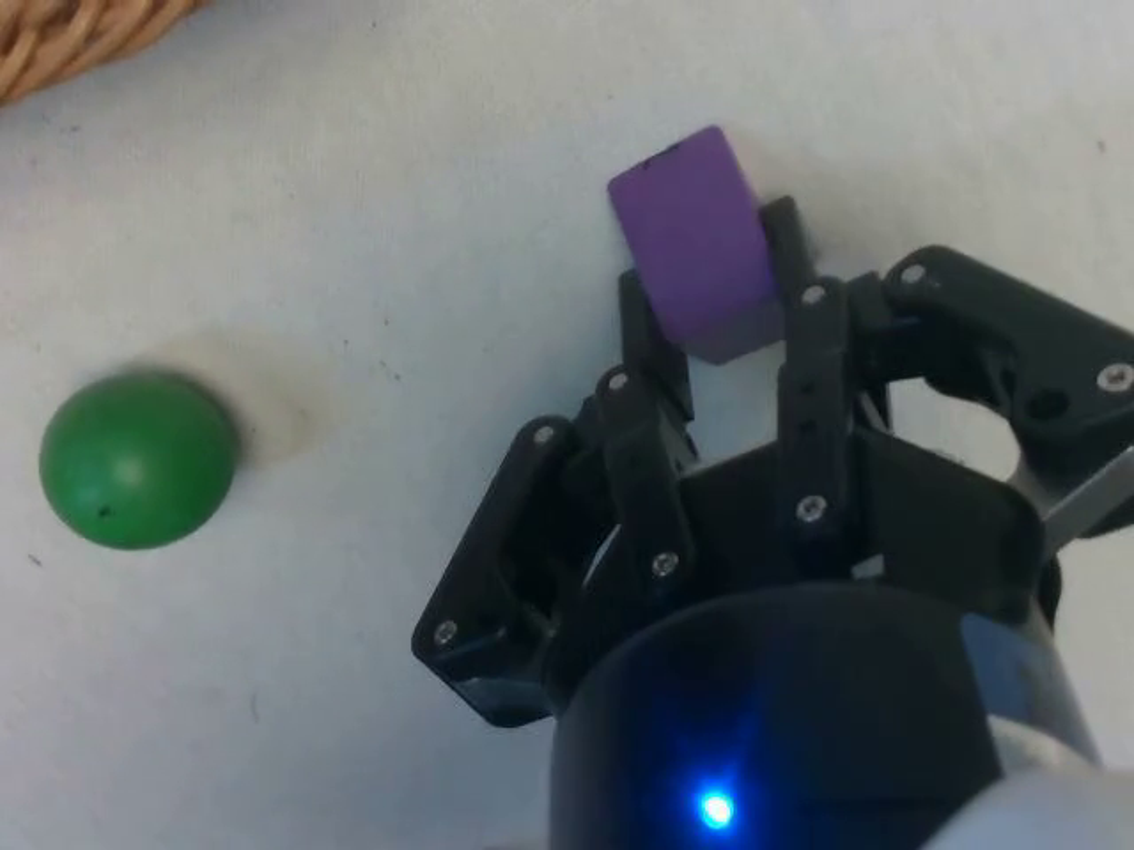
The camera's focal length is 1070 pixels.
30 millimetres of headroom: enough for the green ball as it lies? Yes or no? No.
